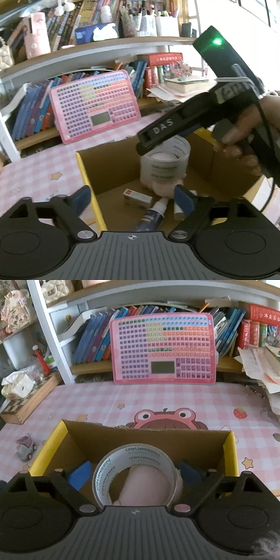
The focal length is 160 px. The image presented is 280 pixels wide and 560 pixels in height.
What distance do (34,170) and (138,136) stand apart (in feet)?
1.407

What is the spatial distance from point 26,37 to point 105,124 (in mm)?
443

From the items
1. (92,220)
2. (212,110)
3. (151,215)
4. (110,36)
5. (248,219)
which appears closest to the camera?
(248,219)

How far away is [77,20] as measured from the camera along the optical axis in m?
0.467

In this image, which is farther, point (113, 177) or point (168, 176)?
point (113, 177)

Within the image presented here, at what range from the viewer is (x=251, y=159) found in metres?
0.136

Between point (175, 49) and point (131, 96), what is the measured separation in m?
0.554

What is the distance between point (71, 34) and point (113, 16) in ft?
0.589

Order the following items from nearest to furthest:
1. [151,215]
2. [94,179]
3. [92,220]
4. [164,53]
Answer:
1. [151,215]
2. [92,220]
3. [94,179]
4. [164,53]

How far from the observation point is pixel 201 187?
0.317 meters

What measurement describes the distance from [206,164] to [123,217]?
0.199 m

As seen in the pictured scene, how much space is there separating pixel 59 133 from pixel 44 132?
10.5cm

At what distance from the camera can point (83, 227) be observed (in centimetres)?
6.2

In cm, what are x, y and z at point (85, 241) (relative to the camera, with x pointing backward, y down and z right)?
(-5.3, 4.1, -2.2)

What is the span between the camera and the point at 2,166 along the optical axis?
1.476 feet

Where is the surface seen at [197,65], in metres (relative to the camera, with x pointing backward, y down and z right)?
(-0.950, -0.496, 0.381)

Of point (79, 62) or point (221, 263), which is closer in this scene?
point (221, 263)

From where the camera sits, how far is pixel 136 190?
334 mm

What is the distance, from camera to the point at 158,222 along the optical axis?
0.234 metres

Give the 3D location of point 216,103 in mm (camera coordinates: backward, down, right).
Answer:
(-137, -35, 71)

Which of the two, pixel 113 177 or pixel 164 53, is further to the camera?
pixel 164 53

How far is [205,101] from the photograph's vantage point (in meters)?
0.139

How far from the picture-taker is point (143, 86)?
733mm
